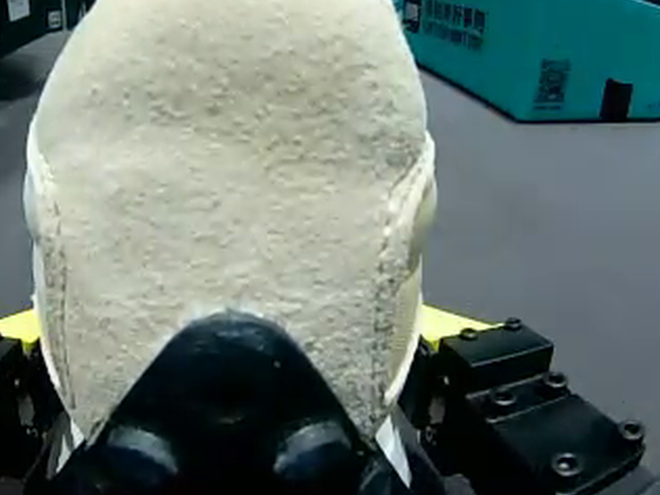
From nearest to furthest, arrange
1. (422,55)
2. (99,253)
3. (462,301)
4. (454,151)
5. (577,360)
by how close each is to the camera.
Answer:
(99,253), (577,360), (462,301), (454,151), (422,55)

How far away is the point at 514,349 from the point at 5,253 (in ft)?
0.651

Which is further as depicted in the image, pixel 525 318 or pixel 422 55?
pixel 422 55

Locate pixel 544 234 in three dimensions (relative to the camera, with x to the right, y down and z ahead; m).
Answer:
(0.119, -0.001, 0.227)

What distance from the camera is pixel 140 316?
48 millimetres

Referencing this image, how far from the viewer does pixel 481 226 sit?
0.756 feet

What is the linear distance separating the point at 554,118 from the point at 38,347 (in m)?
0.450

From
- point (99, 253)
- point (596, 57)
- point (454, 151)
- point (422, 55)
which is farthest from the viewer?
point (422, 55)

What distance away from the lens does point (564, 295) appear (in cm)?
18.4

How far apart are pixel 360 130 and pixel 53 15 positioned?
282.3 centimetres

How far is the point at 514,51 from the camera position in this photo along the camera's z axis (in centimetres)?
37.0

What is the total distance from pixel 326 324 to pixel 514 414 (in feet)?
0.135

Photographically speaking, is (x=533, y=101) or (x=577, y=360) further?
(x=533, y=101)

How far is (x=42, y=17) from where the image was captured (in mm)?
1847

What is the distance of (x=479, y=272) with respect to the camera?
0.644 ft

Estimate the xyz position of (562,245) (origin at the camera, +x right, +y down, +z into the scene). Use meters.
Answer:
(0.127, 0.006, 0.218)

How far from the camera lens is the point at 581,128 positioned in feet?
1.276

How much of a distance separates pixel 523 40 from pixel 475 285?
285mm

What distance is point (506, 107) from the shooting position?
0.401 meters

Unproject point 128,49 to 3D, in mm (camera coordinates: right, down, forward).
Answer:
(-21, -21, 40)

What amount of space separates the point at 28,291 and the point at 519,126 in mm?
397

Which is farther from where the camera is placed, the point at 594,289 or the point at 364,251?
the point at 594,289

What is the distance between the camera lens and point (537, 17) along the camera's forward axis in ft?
1.087
